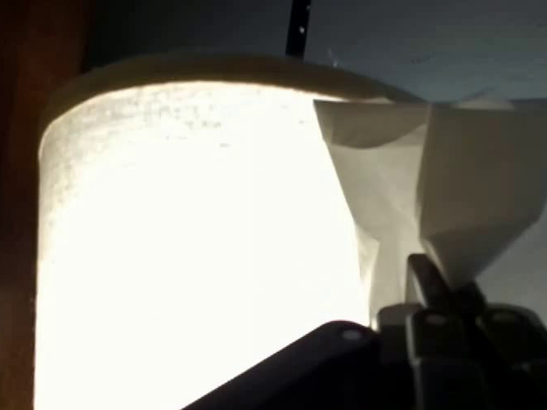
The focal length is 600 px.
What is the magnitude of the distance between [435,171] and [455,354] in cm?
6.2

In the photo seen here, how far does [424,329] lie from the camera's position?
0.120 m

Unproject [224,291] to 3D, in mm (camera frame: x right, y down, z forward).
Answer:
(-18, 32, 225)

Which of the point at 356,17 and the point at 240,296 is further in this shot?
the point at 356,17

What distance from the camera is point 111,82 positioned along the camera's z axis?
229 millimetres

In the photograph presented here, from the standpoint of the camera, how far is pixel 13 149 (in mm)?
417

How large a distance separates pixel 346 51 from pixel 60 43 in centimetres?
27.3

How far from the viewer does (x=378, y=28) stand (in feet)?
1.918

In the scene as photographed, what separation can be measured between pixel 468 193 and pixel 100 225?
140 mm

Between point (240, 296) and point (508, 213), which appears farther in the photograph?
point (240, 296)

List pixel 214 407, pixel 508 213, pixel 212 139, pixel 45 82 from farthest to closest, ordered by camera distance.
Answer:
1. pixel 45 82
2. pixel 212 139
3. pixel 508 213
4. pixel 214 407

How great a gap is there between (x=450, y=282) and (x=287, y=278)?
86 mm

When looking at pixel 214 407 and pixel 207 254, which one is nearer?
pixel 214 407

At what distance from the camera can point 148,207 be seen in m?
0.226

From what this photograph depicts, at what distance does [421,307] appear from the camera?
133 mm

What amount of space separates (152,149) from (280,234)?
0.056 m

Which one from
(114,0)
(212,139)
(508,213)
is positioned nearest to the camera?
(508,213)

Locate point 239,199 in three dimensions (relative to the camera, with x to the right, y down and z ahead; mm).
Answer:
(-12, -2, 221)

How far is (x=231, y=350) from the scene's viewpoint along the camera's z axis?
22.5 centimetres

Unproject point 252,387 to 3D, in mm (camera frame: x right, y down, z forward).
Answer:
(-4, 31, 102)

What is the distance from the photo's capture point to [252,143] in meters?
0.216

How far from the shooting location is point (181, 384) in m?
0.228

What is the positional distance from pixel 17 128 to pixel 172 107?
245mm
